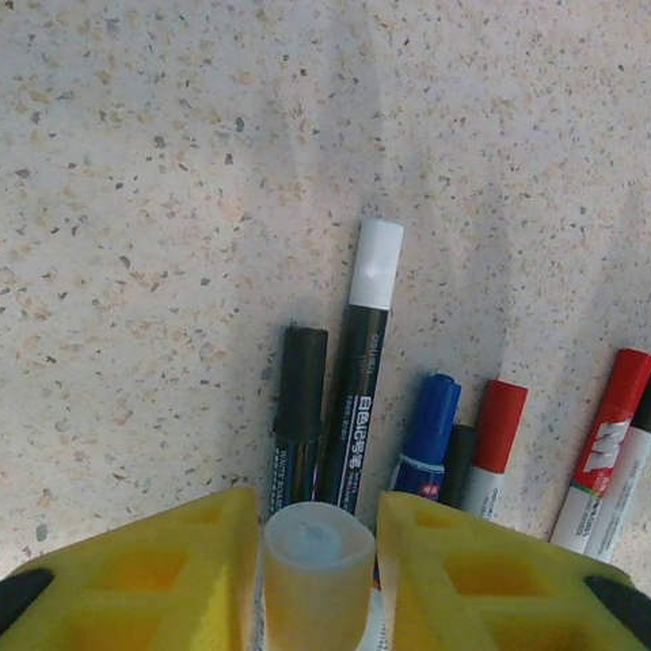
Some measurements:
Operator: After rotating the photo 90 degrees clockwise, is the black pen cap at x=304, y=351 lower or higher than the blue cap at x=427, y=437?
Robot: higher
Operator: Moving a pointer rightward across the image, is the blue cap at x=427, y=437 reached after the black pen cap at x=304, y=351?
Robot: yes
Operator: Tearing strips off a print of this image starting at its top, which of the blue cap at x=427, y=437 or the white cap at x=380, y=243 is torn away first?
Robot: the white cap
